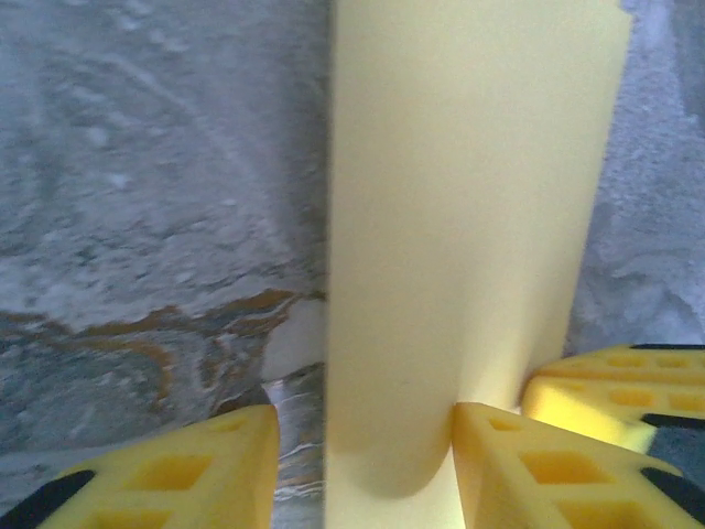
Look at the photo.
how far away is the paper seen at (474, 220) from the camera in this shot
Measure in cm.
10 centimeters

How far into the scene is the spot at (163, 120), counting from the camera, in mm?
68 millimeters

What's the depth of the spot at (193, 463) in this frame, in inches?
3 inches

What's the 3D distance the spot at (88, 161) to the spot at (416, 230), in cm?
6 centimeters

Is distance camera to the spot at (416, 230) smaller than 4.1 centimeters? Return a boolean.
false

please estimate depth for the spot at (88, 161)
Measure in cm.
6 centimeters

